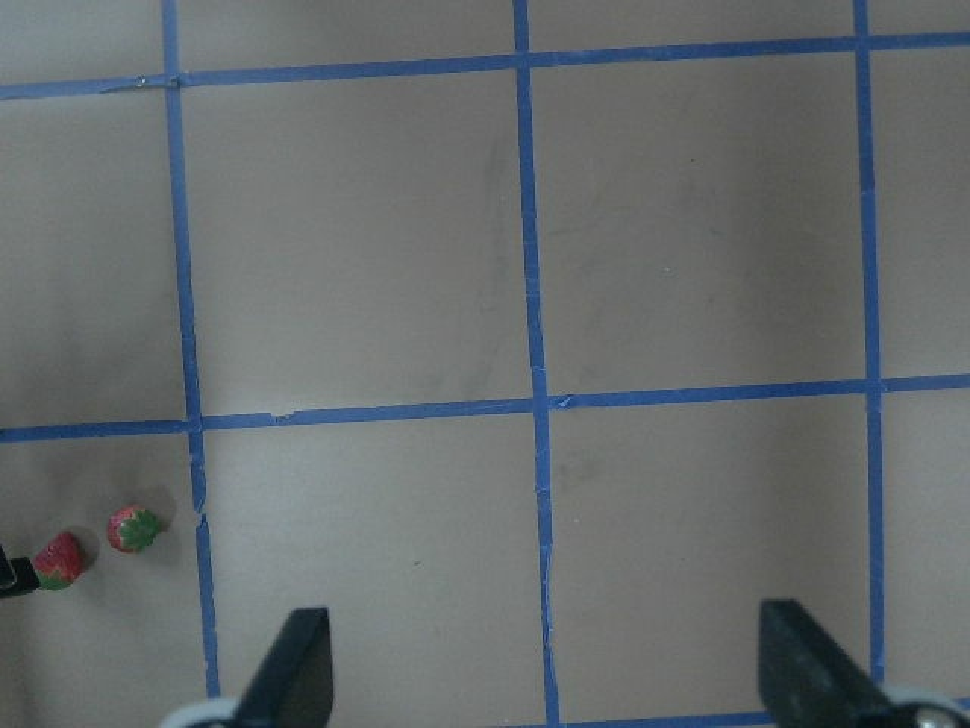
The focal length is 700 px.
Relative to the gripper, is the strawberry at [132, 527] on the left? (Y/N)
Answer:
Y
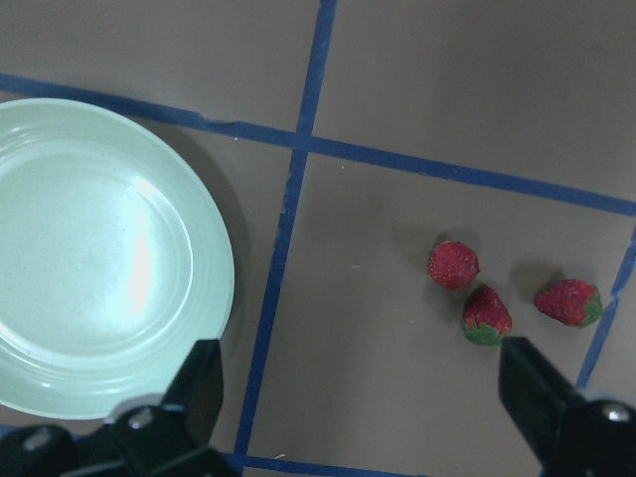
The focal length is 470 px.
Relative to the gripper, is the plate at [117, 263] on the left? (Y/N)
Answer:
Y
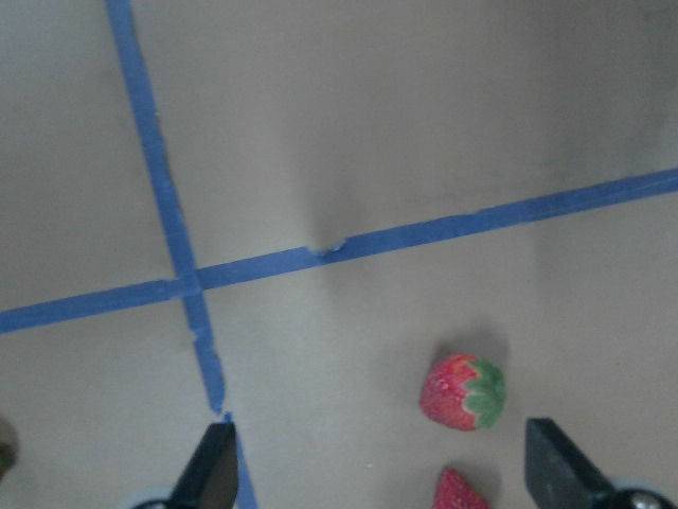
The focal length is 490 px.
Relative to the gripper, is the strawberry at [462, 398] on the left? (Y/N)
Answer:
N
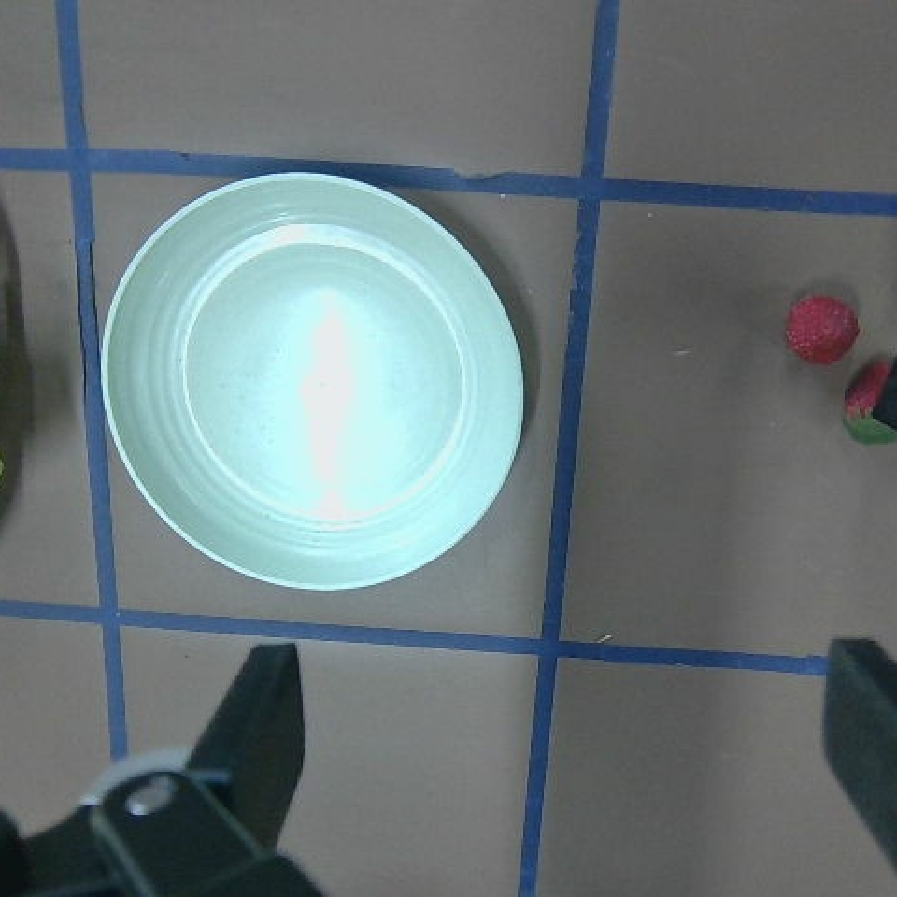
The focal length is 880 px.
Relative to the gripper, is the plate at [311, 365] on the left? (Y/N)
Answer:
Y
